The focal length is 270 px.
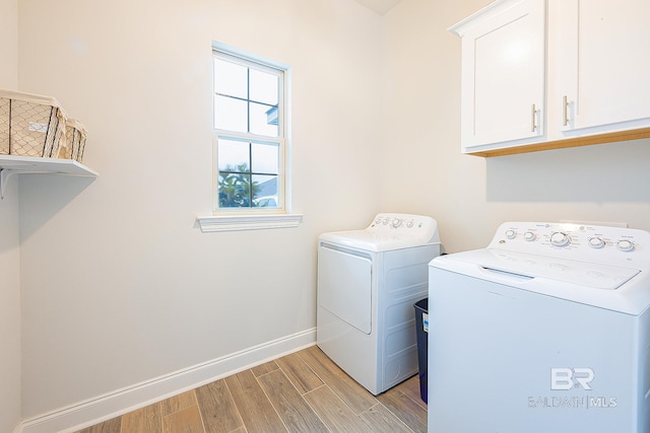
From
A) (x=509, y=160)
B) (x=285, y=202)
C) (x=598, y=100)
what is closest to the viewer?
(x=598, y=100)

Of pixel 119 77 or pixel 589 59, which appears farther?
pixel 119 77

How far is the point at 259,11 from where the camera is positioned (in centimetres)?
186

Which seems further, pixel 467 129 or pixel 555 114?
pixel 467 129

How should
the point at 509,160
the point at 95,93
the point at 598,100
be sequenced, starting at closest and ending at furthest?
the point at 598,100 → the point at 95,93 → the point at 509,160

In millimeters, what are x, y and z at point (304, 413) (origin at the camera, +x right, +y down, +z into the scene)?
(-116, 1094, 1479)

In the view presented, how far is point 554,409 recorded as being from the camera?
839mm

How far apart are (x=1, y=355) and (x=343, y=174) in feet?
7.09

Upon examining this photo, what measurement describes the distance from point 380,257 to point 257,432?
1.11m

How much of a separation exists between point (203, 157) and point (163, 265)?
0.70 m

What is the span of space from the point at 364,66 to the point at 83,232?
242 centimetres

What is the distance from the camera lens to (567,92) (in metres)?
1.19

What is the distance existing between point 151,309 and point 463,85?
224 cm

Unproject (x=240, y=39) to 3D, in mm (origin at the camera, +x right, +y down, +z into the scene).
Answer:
(-570, -1195, 1792)

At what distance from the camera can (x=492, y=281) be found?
1.00m

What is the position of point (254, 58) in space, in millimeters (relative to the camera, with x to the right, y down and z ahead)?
(-504, -1132, 1903)

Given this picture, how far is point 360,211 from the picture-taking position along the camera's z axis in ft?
8.05

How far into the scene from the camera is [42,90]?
1262mm

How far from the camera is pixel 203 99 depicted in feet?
5.46

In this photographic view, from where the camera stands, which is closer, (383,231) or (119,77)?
(119,77)

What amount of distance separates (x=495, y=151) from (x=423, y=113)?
77cm

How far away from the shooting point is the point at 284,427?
4.55 feet

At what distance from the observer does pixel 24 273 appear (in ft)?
4.13
